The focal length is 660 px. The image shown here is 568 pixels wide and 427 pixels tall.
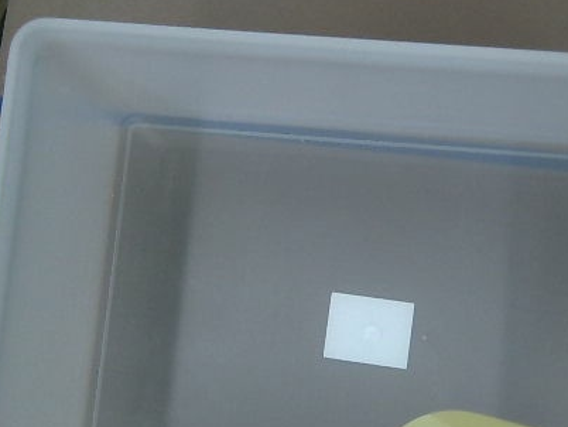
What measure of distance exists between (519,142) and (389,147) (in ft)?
0.23

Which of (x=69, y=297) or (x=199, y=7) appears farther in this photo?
(x=199, y=7)

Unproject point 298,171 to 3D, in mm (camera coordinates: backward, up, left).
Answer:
(-369, 23, -8)

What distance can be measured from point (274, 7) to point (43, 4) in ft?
0.45

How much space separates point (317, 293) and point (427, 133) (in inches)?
4.18

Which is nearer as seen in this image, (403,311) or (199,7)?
(403,311)

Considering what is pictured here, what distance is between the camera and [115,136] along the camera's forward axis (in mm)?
380

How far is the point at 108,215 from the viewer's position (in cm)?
37.6

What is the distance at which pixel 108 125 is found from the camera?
0.37m

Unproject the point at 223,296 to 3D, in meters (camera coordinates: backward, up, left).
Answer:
(-0.363, -0.046, 0.033)

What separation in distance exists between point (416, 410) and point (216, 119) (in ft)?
0.63

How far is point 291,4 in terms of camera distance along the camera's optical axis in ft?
1.26

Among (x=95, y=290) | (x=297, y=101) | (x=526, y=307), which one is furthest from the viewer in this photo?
(x=95, y=290)

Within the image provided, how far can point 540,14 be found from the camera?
0.37 m

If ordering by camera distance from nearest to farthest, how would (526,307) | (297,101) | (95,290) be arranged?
(297,101) < (526,307) < (95,290)

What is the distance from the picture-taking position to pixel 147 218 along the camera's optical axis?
37.4 centimetres

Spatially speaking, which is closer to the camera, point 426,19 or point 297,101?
point 297,101

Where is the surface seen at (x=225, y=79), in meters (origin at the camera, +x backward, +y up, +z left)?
(-0.304, 0.061, 0.026)

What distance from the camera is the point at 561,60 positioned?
0.26m

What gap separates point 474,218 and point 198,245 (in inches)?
6.03

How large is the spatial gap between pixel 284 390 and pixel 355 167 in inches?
5.05

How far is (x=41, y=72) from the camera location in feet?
0.96

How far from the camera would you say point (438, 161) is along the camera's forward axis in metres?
0.36
